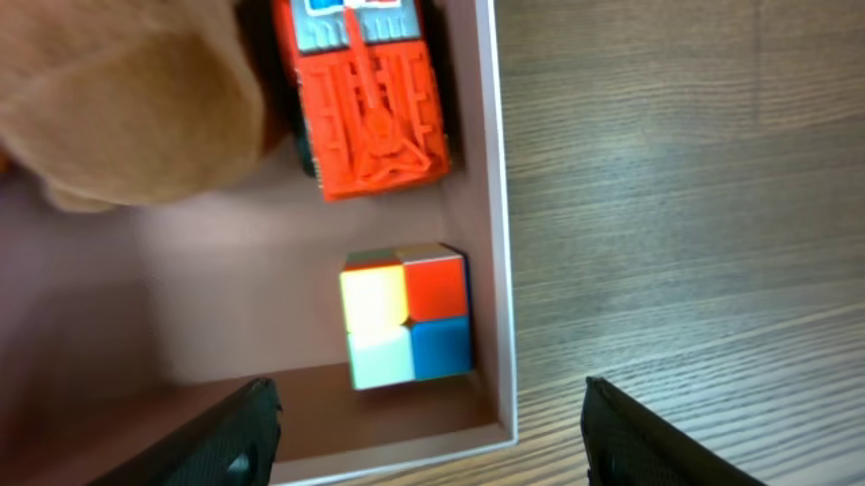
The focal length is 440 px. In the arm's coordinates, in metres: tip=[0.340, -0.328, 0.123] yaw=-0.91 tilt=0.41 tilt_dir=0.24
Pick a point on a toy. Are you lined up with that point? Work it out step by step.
Toy: pixel (403, 284)
Going straight down, the gripper lands at: (394, 311)
Offset right in the picture ~ 0.004 m
Offset up in the picture ~ 0.011 m
Picture right, in the arm's axes = (cos(yaw), sin(yaw)) = (cos(-0.91), sin(-0.91)) = (0.614, -0.790)
Picture up, in the arm's axes = (-sin(yaw), cos(yaw)) = (0.790, 0.614)
Move = offset right * picture right + offset up * picture up = 0.004 * (0.614, -0.790) + 0.011 * (0.790, 0.614) = (0.011, 0.004) m
Target = tip + move = (0.340, -0.328) + (0.011, 0.004) = (0.351, -0.324) m
Length of the move = sqrt(0.011**2 + 0.004**2) = 0.012 m
Lined up (within 0.02 m)? 0.012 < 0.02, so yes
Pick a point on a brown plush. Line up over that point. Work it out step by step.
Brown plush: pixel (133, 105)
Going straight down, the gripper lands at: (394, 311)
Offset right in the picture ~ -0.079 m
Offset up in the picture ~ 0.069 m
Picture right, in the arm's axes = (cos(yaw), sin(yaw)) = (cos(-0.91), sin(-0.91)) = (0.614, -0.790)
Picture up, in the arm's axes = (-sin(yaw), cos(yaw)) = (0.790, 0.614)
Move = offset right * picture right + offset up * picture up = -0.079 * (0.614, -0.790) + 0.069 * (0.790, 0.614) = (0.006, 0.105) m
Target = tip + move = (0.340, -0.328) + (0.006, 0.105) = (0.346, -0.223) m
Length of the move = sqrt(0.006**2 + 0.105**2) = 0.105 m
Lined up already (within 0.02 m)? 0.105 >= 0.02, so no
